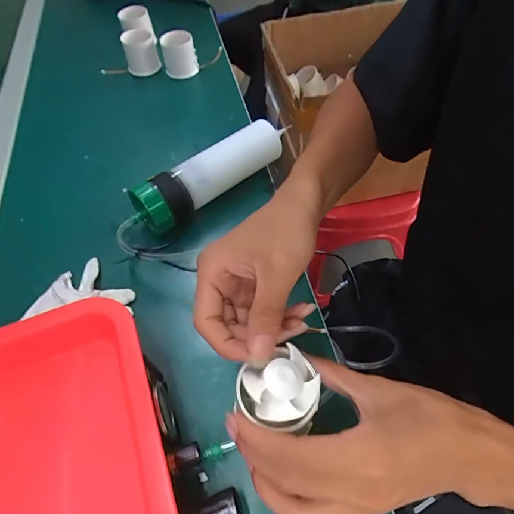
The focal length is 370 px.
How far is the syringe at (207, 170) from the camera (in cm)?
44.1
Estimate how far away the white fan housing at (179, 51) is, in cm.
62.2
